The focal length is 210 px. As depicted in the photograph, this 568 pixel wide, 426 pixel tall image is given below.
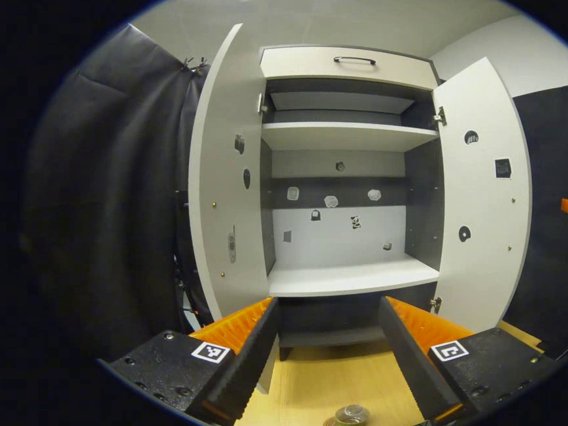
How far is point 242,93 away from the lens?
301 millimetres

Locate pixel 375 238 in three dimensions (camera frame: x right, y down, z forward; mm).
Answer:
(323, 105, 688)

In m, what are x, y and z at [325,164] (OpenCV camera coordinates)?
(0.136, -0.186, 0.681)

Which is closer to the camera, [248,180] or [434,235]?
[248,180]

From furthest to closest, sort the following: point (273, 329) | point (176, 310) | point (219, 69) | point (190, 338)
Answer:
point (176, 310)
point (219, 69)
point (273, 329)
point (190, 338)

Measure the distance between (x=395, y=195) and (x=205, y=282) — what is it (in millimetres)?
682

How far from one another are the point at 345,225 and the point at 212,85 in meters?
0.621

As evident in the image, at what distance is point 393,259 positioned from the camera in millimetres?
630

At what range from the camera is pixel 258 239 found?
0.449 m

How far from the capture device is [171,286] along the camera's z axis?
27.81 inches

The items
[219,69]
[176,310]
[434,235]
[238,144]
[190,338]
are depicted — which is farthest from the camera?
[176,310]

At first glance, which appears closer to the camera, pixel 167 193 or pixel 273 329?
pixel 273 329

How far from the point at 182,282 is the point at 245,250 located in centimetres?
65.9

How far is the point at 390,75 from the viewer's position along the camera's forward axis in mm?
385

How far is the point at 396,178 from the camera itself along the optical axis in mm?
660

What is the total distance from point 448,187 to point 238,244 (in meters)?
0.489

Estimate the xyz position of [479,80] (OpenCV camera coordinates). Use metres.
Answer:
(0.375, -0.321, 0.194)

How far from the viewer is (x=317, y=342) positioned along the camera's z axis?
47.9cm

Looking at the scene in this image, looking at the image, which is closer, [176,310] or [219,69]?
[219,69]

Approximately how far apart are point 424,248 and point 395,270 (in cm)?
12.5

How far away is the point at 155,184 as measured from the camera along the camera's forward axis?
2.204ft

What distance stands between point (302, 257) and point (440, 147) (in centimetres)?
59.0

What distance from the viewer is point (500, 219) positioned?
0.219 m
